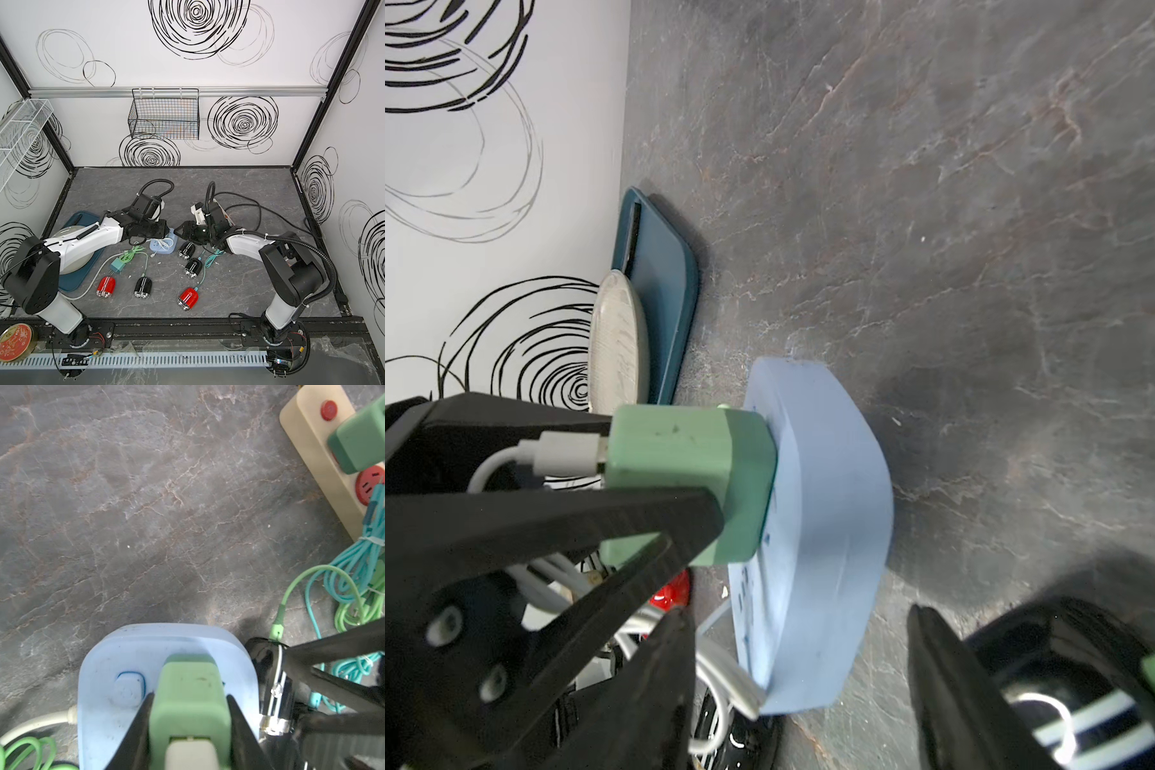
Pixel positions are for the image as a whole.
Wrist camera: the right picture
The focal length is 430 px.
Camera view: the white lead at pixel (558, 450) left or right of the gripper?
left

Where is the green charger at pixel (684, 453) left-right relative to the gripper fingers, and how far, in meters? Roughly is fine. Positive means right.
-0.03

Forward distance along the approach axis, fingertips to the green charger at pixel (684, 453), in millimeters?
32

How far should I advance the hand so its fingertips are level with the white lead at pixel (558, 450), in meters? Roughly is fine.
0.03

